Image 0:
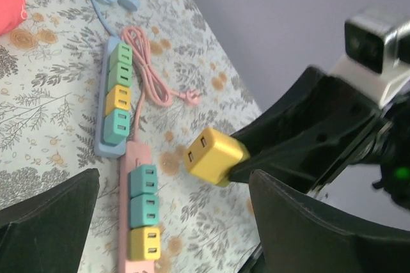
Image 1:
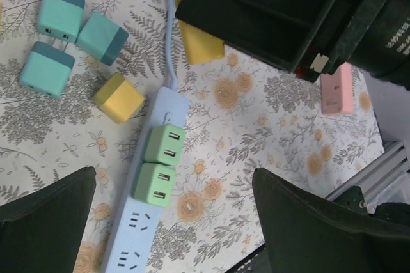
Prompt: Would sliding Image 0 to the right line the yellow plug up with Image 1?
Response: no

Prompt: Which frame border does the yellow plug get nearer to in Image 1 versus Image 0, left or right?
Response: left

